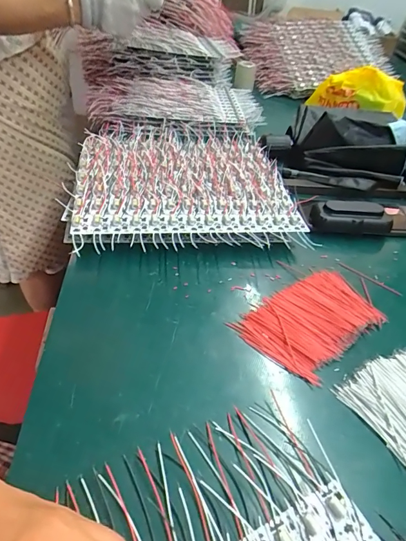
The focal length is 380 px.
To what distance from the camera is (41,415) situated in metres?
0.298

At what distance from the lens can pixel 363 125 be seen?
58.5cm

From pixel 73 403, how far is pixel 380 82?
756 mm

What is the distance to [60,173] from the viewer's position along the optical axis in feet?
2.527

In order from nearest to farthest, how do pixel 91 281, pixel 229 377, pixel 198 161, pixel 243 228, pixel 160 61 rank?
pixel 229 377, pixel 91 281, pixel 243 228, pixel 198 161, pixel 160 61

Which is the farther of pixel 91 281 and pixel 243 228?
pixel 243 228

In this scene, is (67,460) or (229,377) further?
(229,377)

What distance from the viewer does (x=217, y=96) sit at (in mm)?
809

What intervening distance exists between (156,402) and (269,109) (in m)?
0.799

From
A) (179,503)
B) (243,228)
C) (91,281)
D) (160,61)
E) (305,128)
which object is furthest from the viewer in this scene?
(160,61)

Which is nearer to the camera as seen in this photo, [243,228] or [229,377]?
[229,377]

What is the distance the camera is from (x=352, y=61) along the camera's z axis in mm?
869

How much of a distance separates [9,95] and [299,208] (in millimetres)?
532

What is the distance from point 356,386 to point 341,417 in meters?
0.032

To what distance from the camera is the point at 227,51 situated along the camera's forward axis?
0.893 m

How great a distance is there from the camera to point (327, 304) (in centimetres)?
40.3

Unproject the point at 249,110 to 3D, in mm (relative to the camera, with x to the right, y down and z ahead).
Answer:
(91, -316, 742)

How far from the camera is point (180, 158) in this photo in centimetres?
58.0

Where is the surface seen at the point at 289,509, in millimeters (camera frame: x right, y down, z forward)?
(60, 168, 264)

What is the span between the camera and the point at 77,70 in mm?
876

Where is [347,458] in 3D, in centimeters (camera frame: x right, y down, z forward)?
(11.5, 14.9, 29.7)

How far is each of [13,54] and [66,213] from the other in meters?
0.349

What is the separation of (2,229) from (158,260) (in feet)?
1.679
